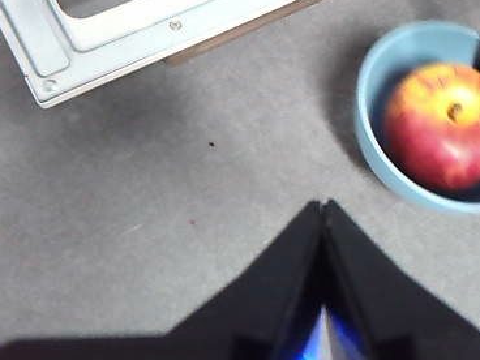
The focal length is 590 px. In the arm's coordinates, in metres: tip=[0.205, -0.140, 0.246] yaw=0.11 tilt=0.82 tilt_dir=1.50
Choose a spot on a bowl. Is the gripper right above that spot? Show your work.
Bowl: pixel (420, 43)
Where the gripper would land: (247, 331)
Gap right in the picture ~ 0.096 m
Gap up in the picture ~ 0.164 m
Picture right, in the arm's axes = (cos(yaw), sin(yaw)) = (cos(0.11), sin(0.11)) = (0.994, 0.110)
Picture up, in the arm's axes = (-sin(yaw), cos(yaw)) = (-0.110, 0.994)
Move = gap right * picture right + gap up * picture up = 0.096 * (0.994, 0.110) + 0.164 * (-0.110, 0.994) = (0.077, 0.174) m
Goal = tip + move = (0.205, -0.140) + (0.077, 0.174) = (0.282, 0.034) m
Distance to move = sqrt(0.077**2 + 0.174**2) = 0.190 m
Lined up (within 0.02 m)? 0.190 >= 0.02, so no
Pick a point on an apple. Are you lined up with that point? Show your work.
Apple: pixel (449, 124)
Where the gripper would land: (247, 331)
Gap right in the picture ~ 0.103 m
Gap up in the picture ~ 0.104 m
Picture right, in the arm's axes = (cos(yaw), sin(yaw)) = (cos(0.11), sin(0.11)) = (0.994, 0.110)
Picture up, in the arm's axes = (-sin(yaw), cos(yaw)) = (-0.110, 0.994)
Move = gap right * picture right + gap up * picture up = 0.103 * (0.994, 0.110) + 0.104 * (-0.110, 0.994) = (0.091, 0.115) m
Goal = tip + move = (0.205, -0.140) + (0.091, 0.115) = (0.296, -0.025) m
Distance to move = sqrt(0.091**2 + 0.115**2) = 0.147 m
Lined up (within 0.02 m)? 0.147 >= 0.02, so no
